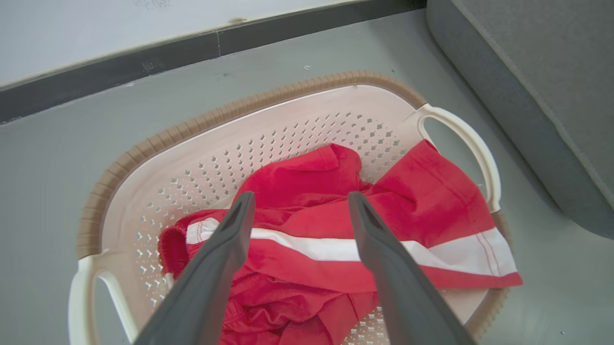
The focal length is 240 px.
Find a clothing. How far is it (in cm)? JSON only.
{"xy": [303, 291], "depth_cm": 21.4}
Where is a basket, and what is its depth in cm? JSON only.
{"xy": [180, 174], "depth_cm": 21.3}
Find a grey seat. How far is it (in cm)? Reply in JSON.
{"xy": [527, 48], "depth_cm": 30.7}
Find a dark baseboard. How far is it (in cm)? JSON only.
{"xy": [150, 61], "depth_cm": 33.0}
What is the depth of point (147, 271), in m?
0.205
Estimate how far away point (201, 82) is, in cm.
36.5
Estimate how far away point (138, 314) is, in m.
0.172
